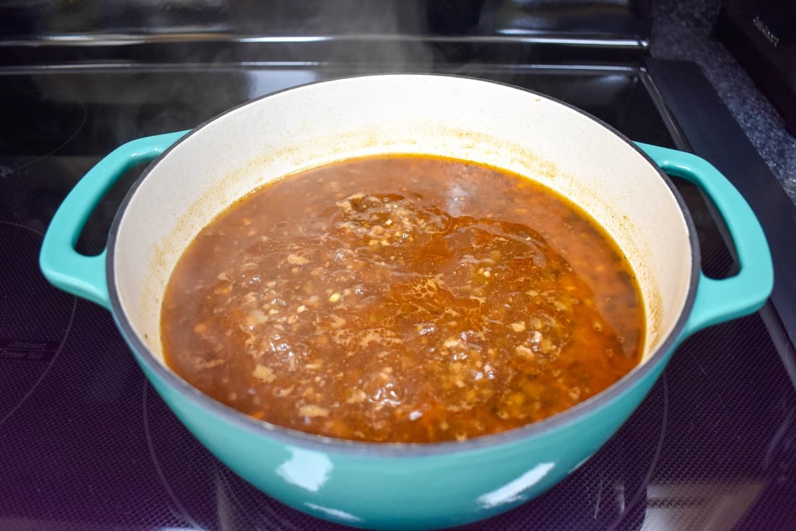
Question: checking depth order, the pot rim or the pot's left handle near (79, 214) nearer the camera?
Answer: Looks like the pot rim.

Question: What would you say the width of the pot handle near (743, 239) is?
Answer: Somewhere near 37 mm.

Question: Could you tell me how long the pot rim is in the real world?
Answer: 236 mm end to end.

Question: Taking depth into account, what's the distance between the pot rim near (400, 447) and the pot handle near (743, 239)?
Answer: It comes to 215 mm.

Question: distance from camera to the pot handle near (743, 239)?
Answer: About 478 mm from the camera.

